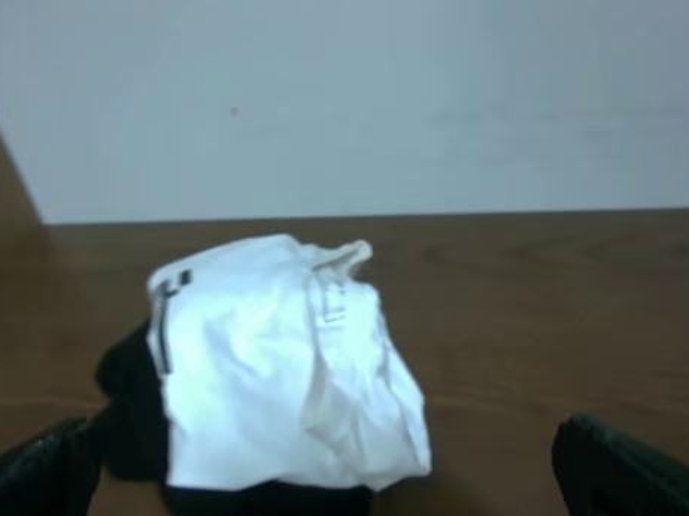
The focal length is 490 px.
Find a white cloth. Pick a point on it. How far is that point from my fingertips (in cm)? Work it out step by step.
Where the fingertips would meet: pixel (324, 440), depth ≈ 9.5 cm
White cloth: pixel (293, 400), depth ≈ 31.7 cm
Ahead = object depth - fingertip depth = 31.7 - 9.5 = 22.2 cm
Right of the fingertips ≈ -2.3 cm
Down from the fingertips ≈ 5.2 cm
Total distance = sqrt(ahead^2 + right^2 + down^2) = sqrt(22.2^2 + (-2.3)^2 + 5.2^2) = 22.9 cm
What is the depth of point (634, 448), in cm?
7.6
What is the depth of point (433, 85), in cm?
60.4
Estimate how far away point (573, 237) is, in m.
0.632
